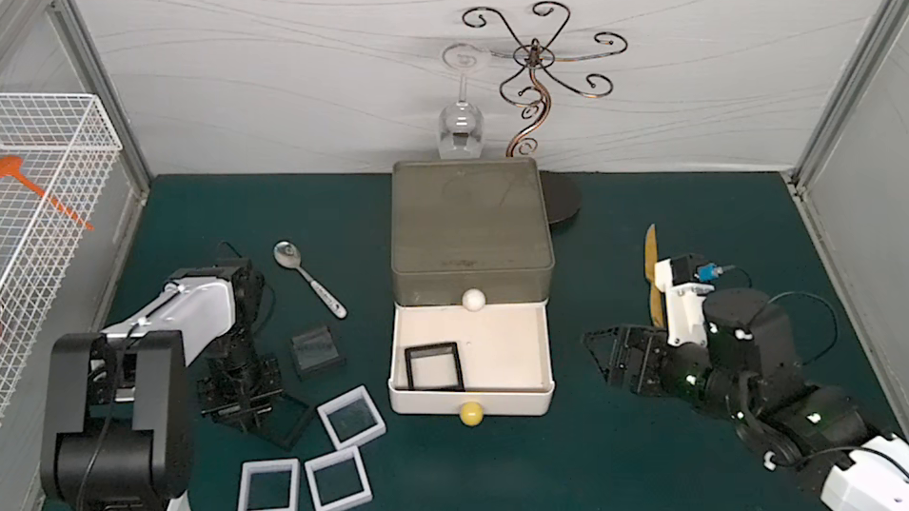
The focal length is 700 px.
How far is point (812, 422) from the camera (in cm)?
55.6
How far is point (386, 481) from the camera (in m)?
0.897
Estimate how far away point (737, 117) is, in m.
1.178
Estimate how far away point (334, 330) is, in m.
1.022
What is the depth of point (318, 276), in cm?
109.0
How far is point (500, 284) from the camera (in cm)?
87.5
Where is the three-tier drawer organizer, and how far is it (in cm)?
(473, 265), 85.3 cm
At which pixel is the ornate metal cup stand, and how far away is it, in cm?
(524, 88), 87.2 cm
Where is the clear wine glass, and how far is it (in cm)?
(460, 124), 97.1 cm
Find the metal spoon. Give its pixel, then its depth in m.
(285, 252), 1.110 m
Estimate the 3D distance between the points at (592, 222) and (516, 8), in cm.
37.7
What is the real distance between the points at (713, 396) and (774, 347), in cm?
8.6
